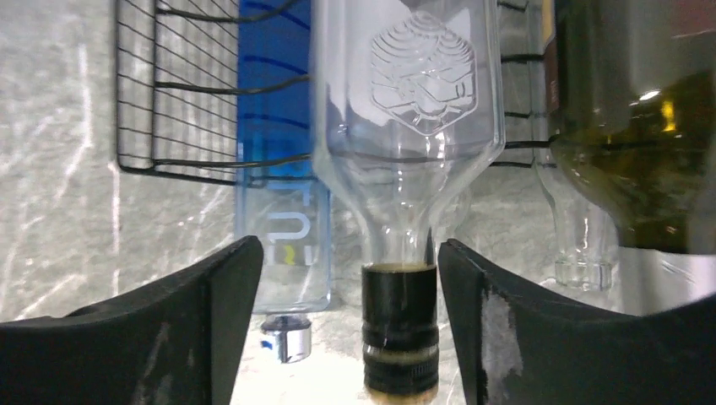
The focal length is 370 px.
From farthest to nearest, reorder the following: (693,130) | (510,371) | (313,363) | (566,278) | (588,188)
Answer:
(313,363), (566,278), (588,188), (693,130), (510,371)

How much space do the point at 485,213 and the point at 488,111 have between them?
161 millimetres

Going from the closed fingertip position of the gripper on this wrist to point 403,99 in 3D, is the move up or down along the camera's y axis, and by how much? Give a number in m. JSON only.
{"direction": "up", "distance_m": 0.053}

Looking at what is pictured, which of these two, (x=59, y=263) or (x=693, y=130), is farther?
(x=59, y=263)

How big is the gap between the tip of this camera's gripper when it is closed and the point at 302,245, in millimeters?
89

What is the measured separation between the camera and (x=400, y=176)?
12.7cm

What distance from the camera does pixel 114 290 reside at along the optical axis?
340mm

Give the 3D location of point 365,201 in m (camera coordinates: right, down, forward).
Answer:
(0.000, 0.000, 0.132)

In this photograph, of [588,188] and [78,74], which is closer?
[588,188]

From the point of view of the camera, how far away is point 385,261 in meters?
0.132

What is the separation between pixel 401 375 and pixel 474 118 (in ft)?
0.306

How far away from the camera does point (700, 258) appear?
120 millimetres

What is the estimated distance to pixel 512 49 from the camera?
27.7 cm

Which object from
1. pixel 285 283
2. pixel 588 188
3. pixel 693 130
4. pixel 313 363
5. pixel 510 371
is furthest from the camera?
pixel 313 363

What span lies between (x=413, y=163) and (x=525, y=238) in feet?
0.603

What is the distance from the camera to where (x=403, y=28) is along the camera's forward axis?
0.415ft

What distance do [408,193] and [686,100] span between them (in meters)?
0.089

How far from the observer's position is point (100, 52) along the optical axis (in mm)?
349

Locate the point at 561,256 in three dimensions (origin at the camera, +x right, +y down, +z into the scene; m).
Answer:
(0.145, 0.041, 0.268)

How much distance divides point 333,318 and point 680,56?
0.265 metres

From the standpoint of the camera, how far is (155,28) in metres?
0.338

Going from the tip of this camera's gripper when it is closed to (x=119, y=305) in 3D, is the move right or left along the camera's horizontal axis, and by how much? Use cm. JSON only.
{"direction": "left", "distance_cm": 4.8}

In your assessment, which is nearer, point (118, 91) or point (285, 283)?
point (285, 283)

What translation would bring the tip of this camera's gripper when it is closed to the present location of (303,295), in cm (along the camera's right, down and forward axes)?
(-3.4, 4.2, 8.6)

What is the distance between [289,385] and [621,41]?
31.4 cm

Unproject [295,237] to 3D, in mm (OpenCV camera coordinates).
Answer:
(-43, 23, 230)

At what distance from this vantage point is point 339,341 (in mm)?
298
